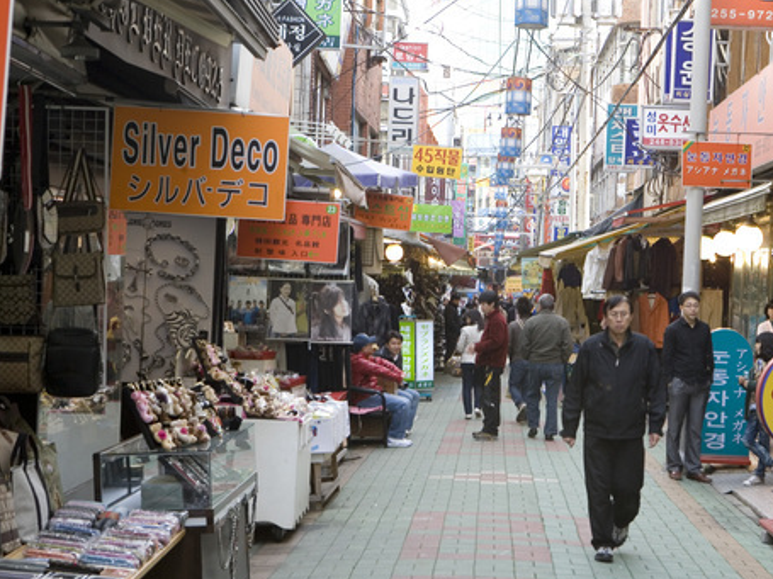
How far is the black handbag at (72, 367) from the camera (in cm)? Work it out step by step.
Endpoints: (72, 326), (72, 398)
Actual span ≈ 38.1 cm
Apparent span = 398 - 326 = 72 px
Focal length ≈ 1150 px
Distance = focal length × actual span / apparent span = 1150 × 38.1 / 72 = 608.5 cm
